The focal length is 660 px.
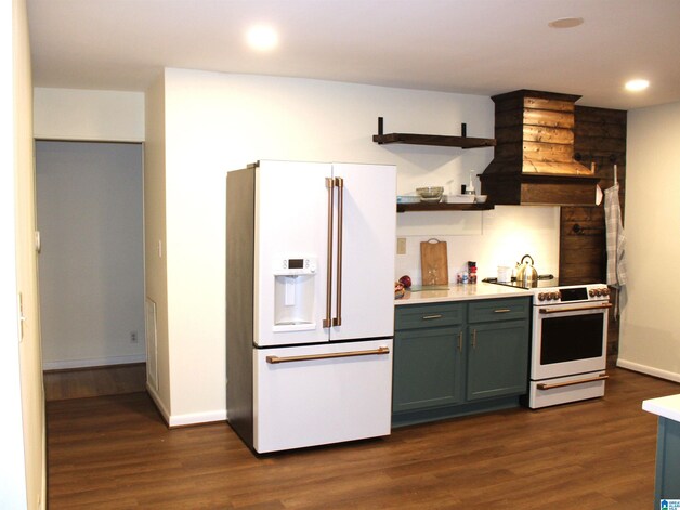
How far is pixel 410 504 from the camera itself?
3410mm

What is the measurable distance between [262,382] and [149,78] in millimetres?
2257

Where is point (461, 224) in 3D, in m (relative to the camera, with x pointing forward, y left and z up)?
(5.37, -0.99, 0.25)

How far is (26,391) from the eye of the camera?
6.62 feet

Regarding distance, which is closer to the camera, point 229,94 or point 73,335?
point 229,94

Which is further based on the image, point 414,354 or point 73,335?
point 73,335

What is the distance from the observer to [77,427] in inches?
177

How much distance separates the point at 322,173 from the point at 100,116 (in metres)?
2.04

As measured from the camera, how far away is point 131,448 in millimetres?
4123

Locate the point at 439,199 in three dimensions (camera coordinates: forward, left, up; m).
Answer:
(5.00, -0.75, 0.42)

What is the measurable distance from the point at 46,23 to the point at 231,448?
2.61 m

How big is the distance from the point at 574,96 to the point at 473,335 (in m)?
2.15

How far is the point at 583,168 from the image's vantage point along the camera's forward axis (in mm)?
5387

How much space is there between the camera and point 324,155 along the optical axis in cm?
481

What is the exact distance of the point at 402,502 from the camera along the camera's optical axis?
3423 mm

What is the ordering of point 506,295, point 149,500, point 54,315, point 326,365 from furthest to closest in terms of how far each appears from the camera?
point 54,315
point 506,295
point 326,365
point 149,500

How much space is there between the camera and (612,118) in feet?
19.9

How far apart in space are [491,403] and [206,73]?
3.13 m

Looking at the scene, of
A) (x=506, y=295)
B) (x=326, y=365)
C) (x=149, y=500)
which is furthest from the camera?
(x=506, y=295)

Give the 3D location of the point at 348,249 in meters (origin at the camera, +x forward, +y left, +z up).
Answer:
(4.07, -0.05, 0.03)

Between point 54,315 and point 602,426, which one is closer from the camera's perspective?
point 602,426

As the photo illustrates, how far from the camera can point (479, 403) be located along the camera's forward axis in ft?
16.1

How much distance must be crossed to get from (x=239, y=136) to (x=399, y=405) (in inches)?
83.6
